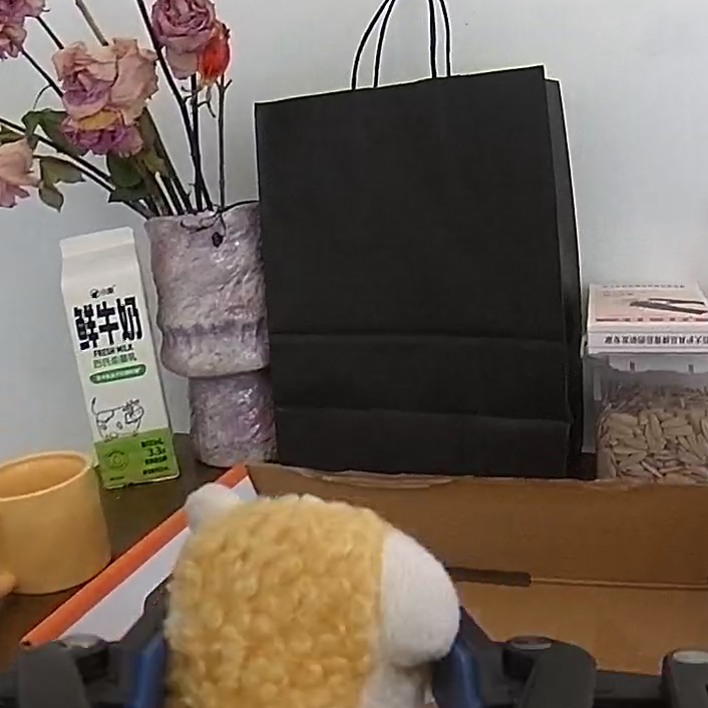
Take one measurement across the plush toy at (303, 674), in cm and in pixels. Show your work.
Actual span ≈ 3.8 cm
Opposite edges: (169, 658), (424, 689)
Span in the image = √((424 - 169)² + (689 - 658)²) = 257 px
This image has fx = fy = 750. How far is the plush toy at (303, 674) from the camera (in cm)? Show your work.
Distance from the camera = focal length × actual span / span in the image = 750 × 3.8 / 257 = 11.1 cm
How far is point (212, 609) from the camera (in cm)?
11.0
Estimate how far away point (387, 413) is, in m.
0.610
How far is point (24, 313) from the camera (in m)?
0.922
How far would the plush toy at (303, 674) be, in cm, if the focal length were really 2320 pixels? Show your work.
Distance from the camera = focal length × actual span / span in the image = 2320 × 3.8 / 257 = 34.3 cm
